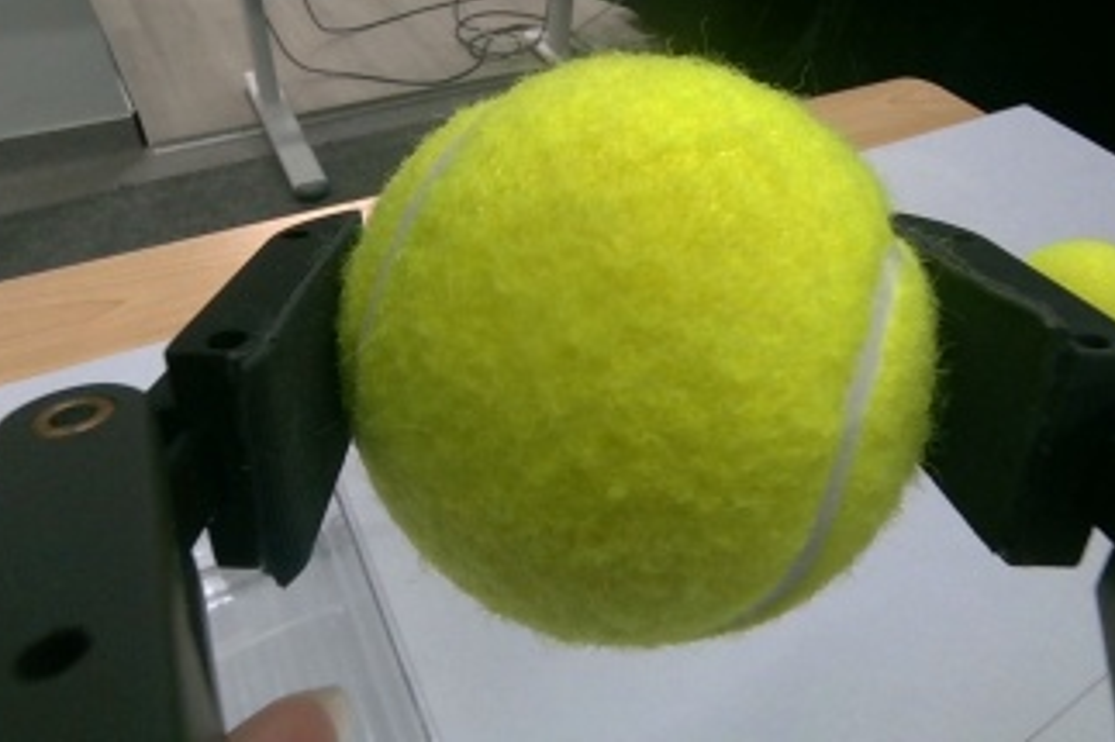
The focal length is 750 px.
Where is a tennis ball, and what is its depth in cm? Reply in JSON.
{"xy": [636, 333], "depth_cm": 7.3}
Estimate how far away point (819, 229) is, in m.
0.08
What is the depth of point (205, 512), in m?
0.08
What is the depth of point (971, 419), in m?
0.09
